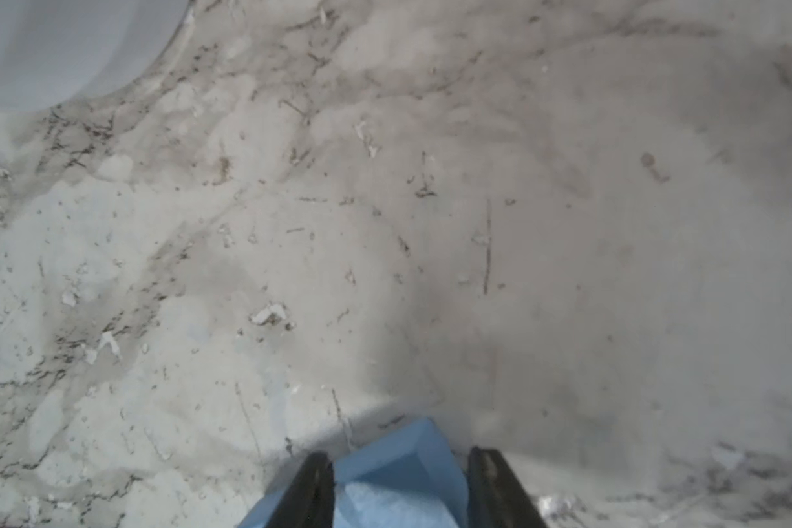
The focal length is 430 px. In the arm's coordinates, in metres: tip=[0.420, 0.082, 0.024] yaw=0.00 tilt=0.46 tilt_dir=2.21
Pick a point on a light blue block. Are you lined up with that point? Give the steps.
Light blue block: at (392, 519)
Going straight down, the gripper lands at: (394, 479)
Offset right in the image ≈ -0.001 m
Offset up in the image ≈ -0.008 m
Image right, in the arm's axes = (cos(yaw), sin(yaw)) = (cos(0.00), sin(0.00)) = (1.000, 0.000)
Image up, in the arm's axes = (-sin(yaw), cos(yaw)) = (0.000, 1.000)
Move = offset right × image right + offset up × image up = -0.001 × (1.000, 0.000) + (-0.008) × (0.000, 1.000) = (-0.001, -0.008) m
Target = tip + move = (0.420, 0.082) + (-0.001, -0.008) = (0.419, 0.074) m
Length of the move = √((-0.001)² + (-0.008)²) = 0.008 m
Lined up (within 0.02 m)? 0.008 < 0.02, so yes
